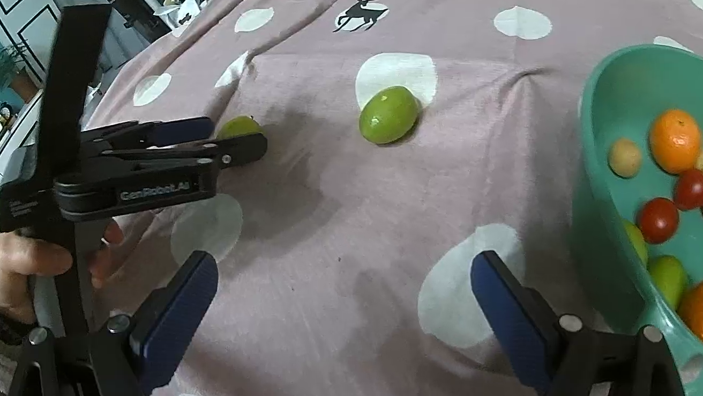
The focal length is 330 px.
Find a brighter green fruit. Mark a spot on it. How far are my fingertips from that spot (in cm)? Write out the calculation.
Where the fingertips would meet: at (351, 254), depth ≈ 12.9 cm
Brighter green fruit: at (389, 114), depth ≈ 22.8 cm
Ahead = object depth − fingertip depth = 22.8 − 12.9 = 9.9 cm
Right of the fingertips ≈ 2.8 cm
Down from the fingertips ≈ -7.1 cm
Distance = √(ahead² + right² + down²) = √(9.9² + 2.8² + (-7.1)²) = 12.5 cm
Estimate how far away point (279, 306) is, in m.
0.188
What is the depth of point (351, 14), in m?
0.400
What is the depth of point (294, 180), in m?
0.251
